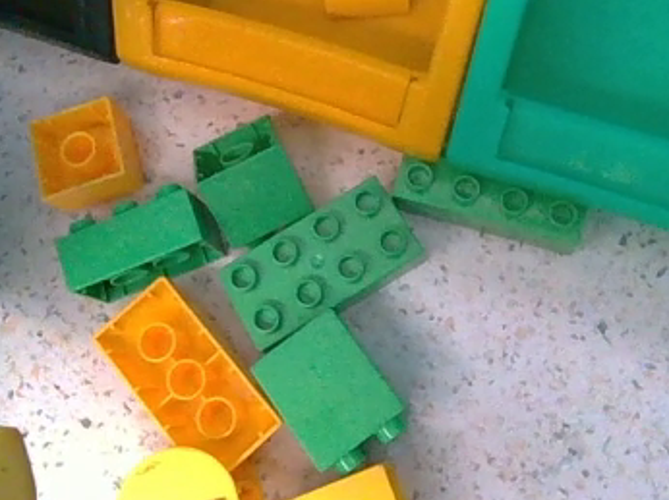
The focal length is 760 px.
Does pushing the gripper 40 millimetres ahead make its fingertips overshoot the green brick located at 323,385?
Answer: no
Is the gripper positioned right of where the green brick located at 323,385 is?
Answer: yes
